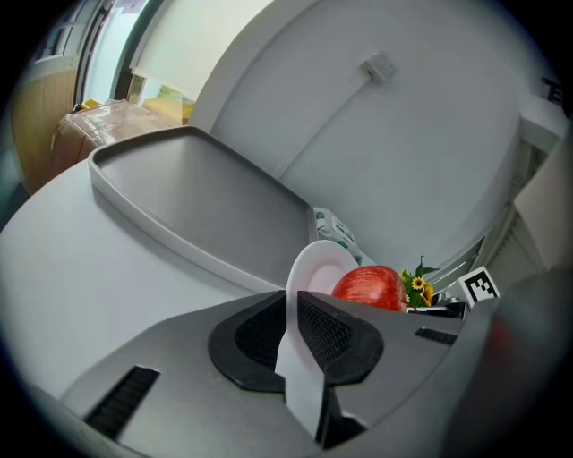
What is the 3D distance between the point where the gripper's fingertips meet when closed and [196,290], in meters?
0.10

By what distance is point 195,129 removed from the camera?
24.5 centimetres

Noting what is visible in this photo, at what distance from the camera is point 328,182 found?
48.5 cm

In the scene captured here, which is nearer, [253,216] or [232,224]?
[232,224]

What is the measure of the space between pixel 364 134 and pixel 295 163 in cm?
25.5

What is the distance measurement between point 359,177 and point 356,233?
1.008ft

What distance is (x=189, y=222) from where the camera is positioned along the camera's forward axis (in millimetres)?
147

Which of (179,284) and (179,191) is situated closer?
(179,284)

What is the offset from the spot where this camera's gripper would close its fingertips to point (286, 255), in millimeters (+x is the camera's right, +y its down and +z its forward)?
(-11, -6, 114)

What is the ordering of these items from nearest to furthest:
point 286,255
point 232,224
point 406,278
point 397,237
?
point 232,224 < point 286,255 < point 406,278 < point 397,237

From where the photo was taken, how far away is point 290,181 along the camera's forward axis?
1.592ft

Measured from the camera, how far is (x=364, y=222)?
60.3 cm

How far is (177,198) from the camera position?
15.0 cm

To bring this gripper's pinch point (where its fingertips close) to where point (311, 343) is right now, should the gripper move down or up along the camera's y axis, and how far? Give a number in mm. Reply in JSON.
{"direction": "down", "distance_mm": 38}

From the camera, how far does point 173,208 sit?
0.455ft

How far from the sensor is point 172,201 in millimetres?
142

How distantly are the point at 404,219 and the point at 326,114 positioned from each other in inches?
25.10

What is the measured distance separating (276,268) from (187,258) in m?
0.12

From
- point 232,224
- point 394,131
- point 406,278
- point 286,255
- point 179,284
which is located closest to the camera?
point 179,284

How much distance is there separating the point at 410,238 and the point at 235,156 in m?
1.01

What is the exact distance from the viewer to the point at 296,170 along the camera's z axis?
1.501ft

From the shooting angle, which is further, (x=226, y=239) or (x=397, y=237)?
(x=397, y=237)

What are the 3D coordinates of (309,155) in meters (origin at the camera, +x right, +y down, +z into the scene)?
(0.071, -0.242, 0.420)

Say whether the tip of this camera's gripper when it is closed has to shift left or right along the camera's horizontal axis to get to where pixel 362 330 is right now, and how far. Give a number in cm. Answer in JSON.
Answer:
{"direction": "right", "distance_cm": 2.8}

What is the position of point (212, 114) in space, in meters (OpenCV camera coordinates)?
(-0.230, -0.343, 0.309)

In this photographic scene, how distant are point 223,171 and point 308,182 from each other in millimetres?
322

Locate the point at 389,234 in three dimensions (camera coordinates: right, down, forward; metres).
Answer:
(0.570, 0.044, 0.661)
